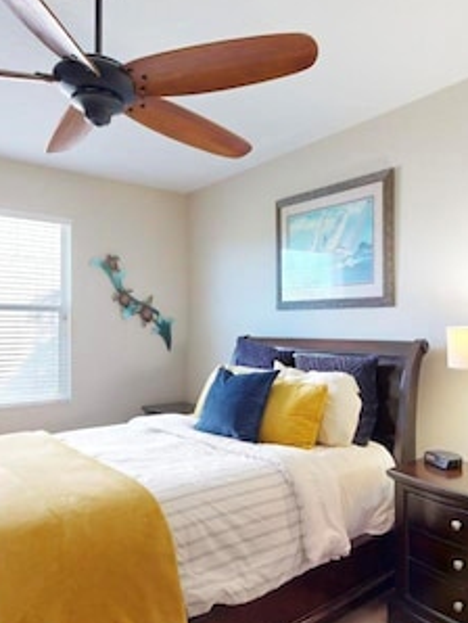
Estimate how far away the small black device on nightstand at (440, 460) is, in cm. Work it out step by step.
Opposite edges: (423, 455), (462, 465)
Actual size ~ 18.1 cm
Apparent size = sqrt((462 - 423)**2 + (465 - 455)**2) = 40 px
Focal length ~ 500 px
Depth = focal length * actual size / apparent size = 500 * 18.1 / 40 = 226.2 cm
